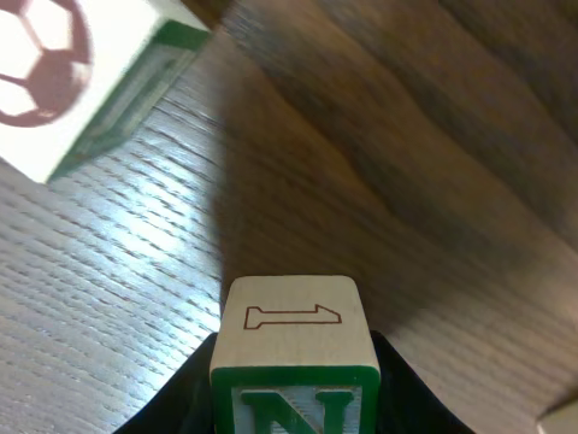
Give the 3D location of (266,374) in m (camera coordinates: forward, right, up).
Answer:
(0.067, -0.004, -0.027)

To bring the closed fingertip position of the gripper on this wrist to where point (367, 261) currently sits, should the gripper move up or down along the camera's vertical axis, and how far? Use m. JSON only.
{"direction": "up", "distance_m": 0.023}

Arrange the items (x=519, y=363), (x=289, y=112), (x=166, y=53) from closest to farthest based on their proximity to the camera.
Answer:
(x=166, y=53)
(x=289, y=112)
(x=519, y=363)

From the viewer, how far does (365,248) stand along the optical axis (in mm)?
91

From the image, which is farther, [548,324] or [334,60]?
[548,324]

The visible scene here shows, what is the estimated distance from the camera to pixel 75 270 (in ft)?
0.309

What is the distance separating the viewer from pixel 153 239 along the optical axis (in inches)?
3.58

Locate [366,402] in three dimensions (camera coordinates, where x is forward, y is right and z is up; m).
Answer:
(0.067, 0.013, -0.032)

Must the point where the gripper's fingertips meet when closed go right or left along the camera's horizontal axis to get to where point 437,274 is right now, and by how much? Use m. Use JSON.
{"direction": "right", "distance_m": 0.037}

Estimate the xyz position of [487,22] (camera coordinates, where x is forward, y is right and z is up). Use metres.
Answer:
(0.074, 0.038, 0.037)

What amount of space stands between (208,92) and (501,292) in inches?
3.26

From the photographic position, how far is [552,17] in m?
0.074

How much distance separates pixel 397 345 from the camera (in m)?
0.102

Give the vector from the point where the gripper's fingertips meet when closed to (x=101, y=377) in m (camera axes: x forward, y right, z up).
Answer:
(0.011, -0.050, -0.010)

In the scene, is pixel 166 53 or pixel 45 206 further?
pixel 45 206

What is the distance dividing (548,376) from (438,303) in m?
0.041

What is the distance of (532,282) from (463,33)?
61mm

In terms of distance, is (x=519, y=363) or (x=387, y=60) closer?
(x=387, y=60)

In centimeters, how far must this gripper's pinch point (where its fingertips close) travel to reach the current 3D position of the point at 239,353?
2.8

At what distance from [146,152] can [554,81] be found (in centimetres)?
8.5

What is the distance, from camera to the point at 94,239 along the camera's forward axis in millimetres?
91

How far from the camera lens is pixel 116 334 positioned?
10.1 cm

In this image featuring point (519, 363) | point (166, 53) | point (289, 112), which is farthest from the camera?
point (519, 363)

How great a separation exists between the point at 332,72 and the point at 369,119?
1.2 cm

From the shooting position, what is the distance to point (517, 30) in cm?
7.5

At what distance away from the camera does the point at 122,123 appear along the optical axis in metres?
0.067

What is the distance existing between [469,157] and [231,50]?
5.4 cm
